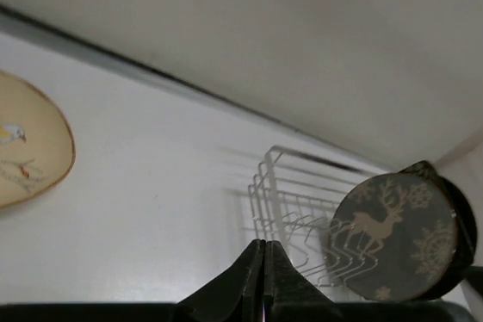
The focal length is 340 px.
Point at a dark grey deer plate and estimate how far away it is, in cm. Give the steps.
Pixel: (393, 238)
Opposite edges: (331, 231), (456, 243)
Apparent size = sqrt((456 - 331)^2 + (243 - 231)^2) = 126 px
Actual size: about 20.2 cm
Distance = focal length * actual size / apparent size = 340 * 20.2 / 126 = 54.5 cm
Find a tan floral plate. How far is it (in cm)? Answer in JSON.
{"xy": [37, 143], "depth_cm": 40.4}
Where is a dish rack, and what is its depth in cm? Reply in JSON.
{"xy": [297, 190], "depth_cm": 65.5}
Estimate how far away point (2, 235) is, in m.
0.350
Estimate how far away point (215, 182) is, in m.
0.548
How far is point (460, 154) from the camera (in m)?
0.961
